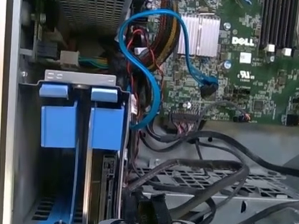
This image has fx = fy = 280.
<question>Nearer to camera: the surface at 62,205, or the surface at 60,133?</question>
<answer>The surface at 60,133.</answer>
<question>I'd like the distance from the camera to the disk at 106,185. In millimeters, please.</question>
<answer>185 mm.</answer>
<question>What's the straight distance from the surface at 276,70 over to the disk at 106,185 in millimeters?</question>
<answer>258 mm.</answer>
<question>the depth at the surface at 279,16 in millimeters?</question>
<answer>340 mm.</answer>
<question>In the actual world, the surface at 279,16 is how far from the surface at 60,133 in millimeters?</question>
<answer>290 mm.</answer>
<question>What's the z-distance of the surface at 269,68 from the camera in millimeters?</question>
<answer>345 mm.</answer>
